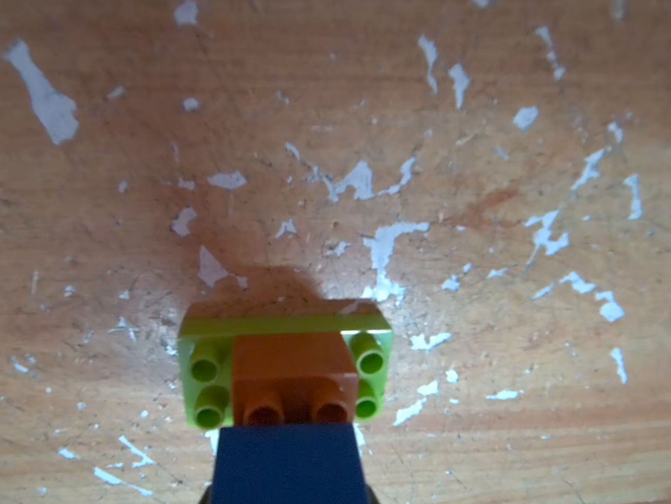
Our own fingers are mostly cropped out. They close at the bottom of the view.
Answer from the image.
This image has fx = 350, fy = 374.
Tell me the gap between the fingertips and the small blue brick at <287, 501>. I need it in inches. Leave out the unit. 1.3
